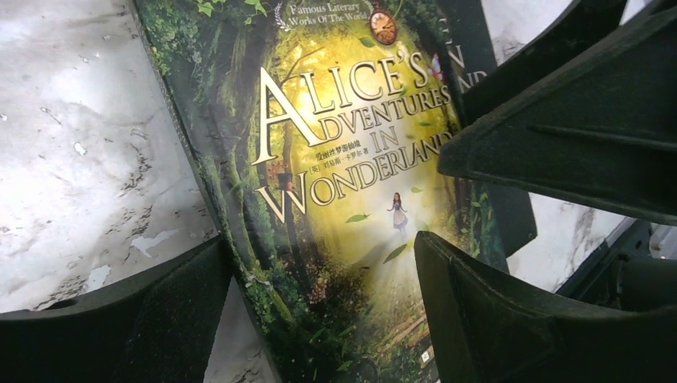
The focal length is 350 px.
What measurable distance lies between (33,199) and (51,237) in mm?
15

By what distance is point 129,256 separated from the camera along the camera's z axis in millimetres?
139

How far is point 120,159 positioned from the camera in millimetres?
139

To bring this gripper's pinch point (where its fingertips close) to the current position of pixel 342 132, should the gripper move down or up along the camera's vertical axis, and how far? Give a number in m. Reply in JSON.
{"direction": "up", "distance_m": 0.047}

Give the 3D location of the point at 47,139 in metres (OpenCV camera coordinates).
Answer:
(-0.110, -0.021, 0.127)

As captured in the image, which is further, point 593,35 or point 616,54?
point 593,35

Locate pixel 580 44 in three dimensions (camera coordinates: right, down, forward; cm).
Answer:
(12.3, -7.8, 17.6)

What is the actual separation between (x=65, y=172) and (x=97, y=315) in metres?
0.09

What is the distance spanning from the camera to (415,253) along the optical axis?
0.512 feet

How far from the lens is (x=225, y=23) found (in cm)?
12.9

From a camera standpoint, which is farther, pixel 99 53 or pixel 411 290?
pixel 411 290

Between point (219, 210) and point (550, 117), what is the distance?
4.74 inches

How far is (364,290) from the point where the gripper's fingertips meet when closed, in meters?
0.03

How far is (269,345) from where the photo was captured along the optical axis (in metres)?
0.13

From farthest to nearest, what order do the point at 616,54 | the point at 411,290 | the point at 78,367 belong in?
the point at 411,290 → the point at 616,54 → the point at 78,367

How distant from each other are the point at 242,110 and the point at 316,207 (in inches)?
1.89

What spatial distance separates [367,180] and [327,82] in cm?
4.7

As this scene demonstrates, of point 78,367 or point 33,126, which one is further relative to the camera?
point 33,126

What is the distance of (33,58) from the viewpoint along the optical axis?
0.13 meters

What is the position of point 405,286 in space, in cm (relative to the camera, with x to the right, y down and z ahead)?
(3.1, 4.4, 16.8)

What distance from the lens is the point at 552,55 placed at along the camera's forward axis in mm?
182

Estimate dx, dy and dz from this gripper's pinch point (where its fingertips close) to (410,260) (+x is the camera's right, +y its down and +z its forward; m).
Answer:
(0.041, 0.013, 0.021)

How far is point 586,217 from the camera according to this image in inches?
13.24

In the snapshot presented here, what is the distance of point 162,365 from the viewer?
88mm

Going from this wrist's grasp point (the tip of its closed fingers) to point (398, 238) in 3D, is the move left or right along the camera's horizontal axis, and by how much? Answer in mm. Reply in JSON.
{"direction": "right", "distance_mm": 35}

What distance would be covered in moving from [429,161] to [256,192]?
9.5cm

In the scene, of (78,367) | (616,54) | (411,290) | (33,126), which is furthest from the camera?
(411,290)
